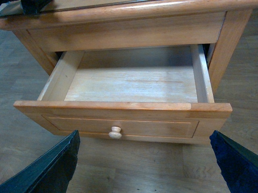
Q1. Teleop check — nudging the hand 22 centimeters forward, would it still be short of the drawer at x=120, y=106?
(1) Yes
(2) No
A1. 2

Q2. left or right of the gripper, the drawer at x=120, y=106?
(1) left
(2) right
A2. 1

